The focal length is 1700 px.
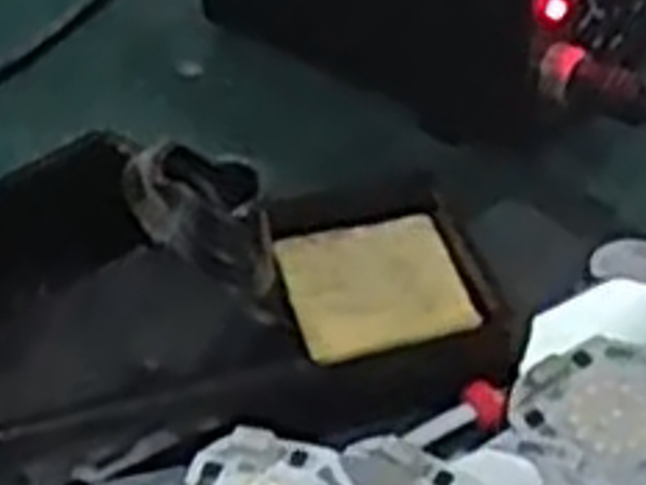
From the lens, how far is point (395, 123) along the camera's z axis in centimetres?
57.2

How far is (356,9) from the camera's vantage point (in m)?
0.56

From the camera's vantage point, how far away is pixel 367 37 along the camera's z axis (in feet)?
1.85

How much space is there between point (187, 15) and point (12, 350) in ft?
0.55

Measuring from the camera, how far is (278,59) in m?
0.59

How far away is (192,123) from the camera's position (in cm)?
56.9

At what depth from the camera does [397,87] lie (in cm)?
57.1

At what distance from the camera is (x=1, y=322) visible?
48.7cm

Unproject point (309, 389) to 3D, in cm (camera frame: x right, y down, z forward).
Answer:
(-0.4, 3.9, 45.7)

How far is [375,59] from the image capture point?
56.9 cm

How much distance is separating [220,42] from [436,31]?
0.297 ft

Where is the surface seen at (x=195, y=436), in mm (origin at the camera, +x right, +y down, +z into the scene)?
(-34, 52, 460)

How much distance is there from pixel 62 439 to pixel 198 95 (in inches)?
6.67

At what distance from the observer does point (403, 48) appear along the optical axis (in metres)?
0.56

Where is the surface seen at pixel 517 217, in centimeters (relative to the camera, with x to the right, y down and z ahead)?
(6.1, -0.8, 53.4)

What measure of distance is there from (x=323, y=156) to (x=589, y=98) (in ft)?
0.29

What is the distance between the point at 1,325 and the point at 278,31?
0.16 metres

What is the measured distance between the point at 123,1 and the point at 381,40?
4.41 inches
